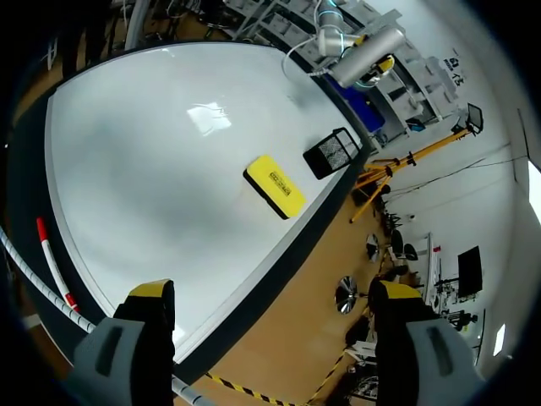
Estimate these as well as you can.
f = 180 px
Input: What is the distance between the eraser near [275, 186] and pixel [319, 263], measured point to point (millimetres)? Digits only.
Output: 1260
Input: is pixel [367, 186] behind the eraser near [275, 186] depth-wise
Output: yes
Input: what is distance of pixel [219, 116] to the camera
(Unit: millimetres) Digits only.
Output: 292
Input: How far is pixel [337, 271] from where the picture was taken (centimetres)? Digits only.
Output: 147.4
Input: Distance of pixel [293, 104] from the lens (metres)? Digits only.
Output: 0.447
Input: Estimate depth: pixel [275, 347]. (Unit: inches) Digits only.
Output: 37.2
